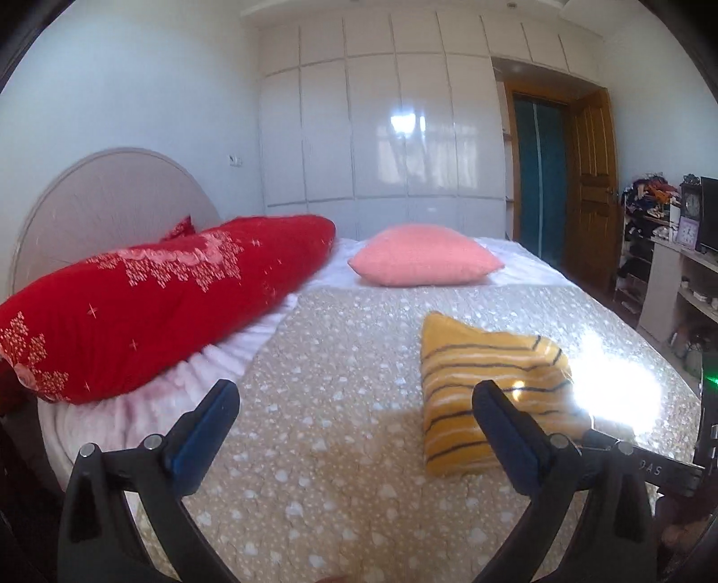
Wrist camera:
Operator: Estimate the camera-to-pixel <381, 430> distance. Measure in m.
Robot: 0.29
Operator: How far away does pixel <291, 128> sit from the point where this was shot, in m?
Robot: 2.01
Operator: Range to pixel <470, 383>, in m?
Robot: 0.30
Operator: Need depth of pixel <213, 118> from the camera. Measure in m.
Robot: 1.44
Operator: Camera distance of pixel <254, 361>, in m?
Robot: 0.43
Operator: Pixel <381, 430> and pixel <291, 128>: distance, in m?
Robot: 2.46
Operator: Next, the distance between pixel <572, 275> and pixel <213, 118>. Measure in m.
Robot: 3.82
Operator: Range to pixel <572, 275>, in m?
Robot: 2.45
